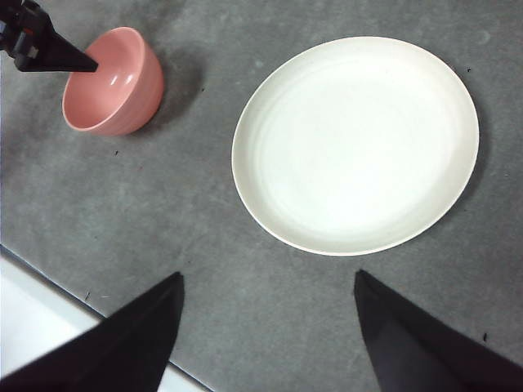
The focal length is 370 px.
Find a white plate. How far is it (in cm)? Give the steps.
Position in the image: (355, 144)
Edges: (233, 176), (475, 116)
Size in the image = √((475 - 233)² + (176 - 116)²) = 249 px
Real size ≈ 19.9 cm
Depth = focal length · real size / size in the image = 370 · 19.9 / 249 = 29.6 cm
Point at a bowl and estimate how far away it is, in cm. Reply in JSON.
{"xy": [111, 101], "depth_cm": 42.4}
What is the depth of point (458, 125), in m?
0.289
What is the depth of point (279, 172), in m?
0.336
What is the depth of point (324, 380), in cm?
27.4
